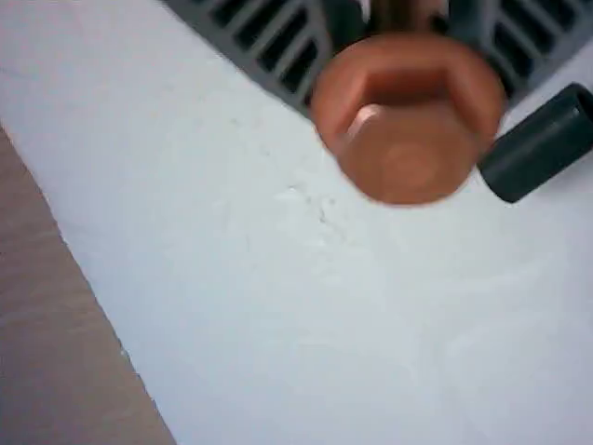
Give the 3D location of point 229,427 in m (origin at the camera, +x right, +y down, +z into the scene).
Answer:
(-0.034, 0.104, 0.214)

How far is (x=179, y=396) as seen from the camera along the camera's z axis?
0.701 feet

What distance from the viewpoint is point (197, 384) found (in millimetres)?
219

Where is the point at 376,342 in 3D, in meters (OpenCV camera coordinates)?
(0.049, 0.073, 0.257)

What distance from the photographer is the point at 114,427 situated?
20.0 centimetres

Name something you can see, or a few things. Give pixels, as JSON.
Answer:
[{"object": "copper bolt", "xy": [409, 120]}]

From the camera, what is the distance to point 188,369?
8.69 inches

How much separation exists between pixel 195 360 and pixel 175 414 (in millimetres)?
27

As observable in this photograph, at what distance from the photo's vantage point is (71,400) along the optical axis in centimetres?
20.0

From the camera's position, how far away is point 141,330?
0.727 ft

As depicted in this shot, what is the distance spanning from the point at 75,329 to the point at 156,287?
0.142 ft

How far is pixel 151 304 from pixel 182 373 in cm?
4.0

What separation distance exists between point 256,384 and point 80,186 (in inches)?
5.87

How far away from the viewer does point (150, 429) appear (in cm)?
20.4

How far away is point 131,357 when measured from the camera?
0.706 ft
